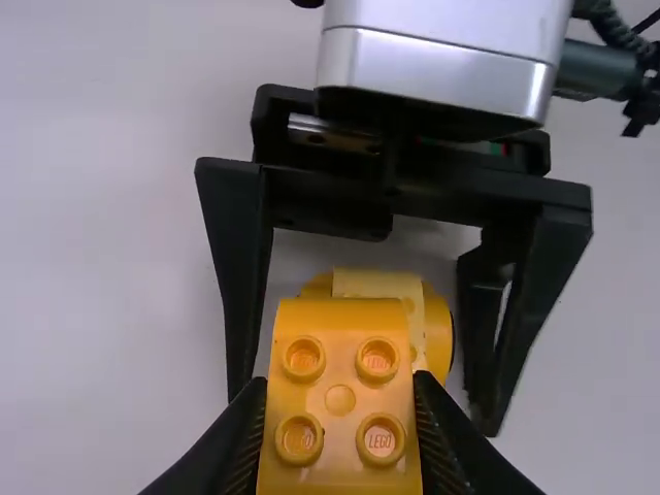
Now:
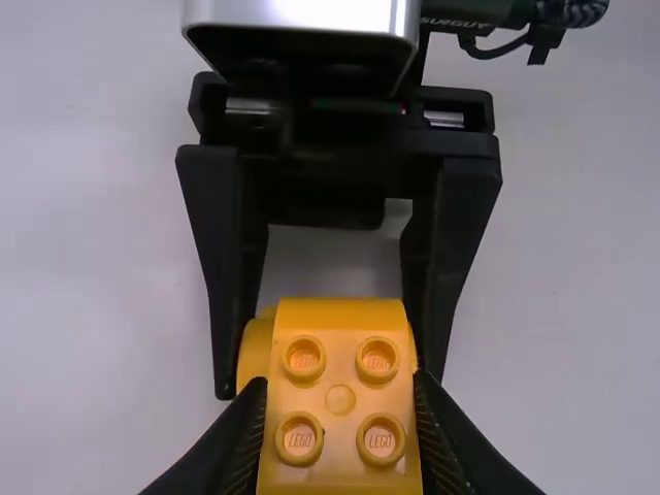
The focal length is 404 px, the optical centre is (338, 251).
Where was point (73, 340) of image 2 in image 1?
[113, 310]
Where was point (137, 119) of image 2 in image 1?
[171, 96]
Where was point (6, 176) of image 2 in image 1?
[45, 145]
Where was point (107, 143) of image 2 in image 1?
[142, 119]
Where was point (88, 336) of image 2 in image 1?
[126, 307]
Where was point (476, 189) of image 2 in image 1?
moved
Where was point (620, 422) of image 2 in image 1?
[607, 423]
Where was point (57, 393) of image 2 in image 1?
[99, 358]
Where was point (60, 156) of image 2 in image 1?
[96, 128]
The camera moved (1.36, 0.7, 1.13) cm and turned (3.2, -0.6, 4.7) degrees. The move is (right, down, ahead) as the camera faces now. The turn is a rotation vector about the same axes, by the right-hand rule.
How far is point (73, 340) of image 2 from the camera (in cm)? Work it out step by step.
Match in image 1: (113, 310)
Lens distortion: small
With the camera's turn undone = (113, 310) rotated by (-3.2, 0.6, -4.7) degrees = (123, 351)
Shift in x = 123 - 73 = 50 px
Pixels from centre = 123 - 338 = -215 px
Depth = (focal length · move right - pixels from centre · move ahead) / shift = (404 · 1.36 - (-215) · 1.13) / 50 = (549.44 - (-242.95)) / 50 = 792.39 / 50 = 15.8 cm
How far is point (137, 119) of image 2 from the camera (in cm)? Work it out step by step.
Match in image 1: (171, 96)
Lens distortion: small
With the camera's turn undone = (171, 96) rotated by (-3.2, 0.6, -4.7) degrees = (168, 136)
Shift in x = 168 - 137 = 31 px
Pixels from centre = 168 - 338 = -170 px
Depth = (focal length · move right - pixels from centre · move ahead) / shift = (404 · 1.36 - (-170) · 1.13) / 31 = (549.44 - (-192.1)) / 31 = 741.54 / 31 = 23.9 cm
